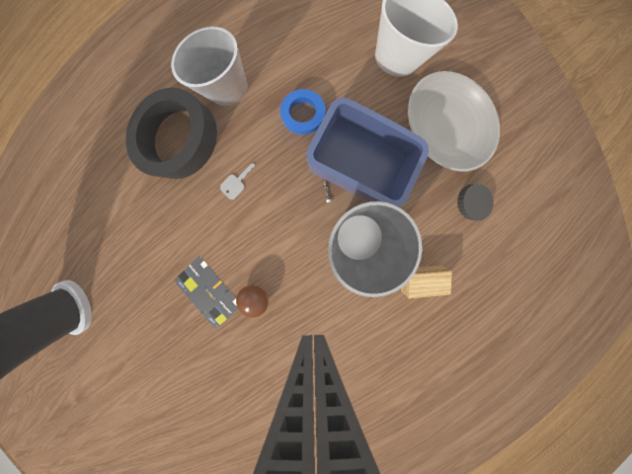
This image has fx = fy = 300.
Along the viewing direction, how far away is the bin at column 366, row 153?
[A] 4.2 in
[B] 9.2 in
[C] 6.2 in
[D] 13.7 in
[D]
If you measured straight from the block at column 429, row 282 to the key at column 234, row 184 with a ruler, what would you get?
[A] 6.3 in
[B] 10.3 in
[B]
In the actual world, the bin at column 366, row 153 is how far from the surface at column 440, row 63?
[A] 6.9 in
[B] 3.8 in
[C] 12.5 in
[A]
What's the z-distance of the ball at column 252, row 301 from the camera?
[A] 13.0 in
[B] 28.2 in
[A]
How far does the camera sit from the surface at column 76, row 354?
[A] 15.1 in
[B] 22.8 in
[A]
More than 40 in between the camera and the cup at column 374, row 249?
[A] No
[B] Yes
[A]
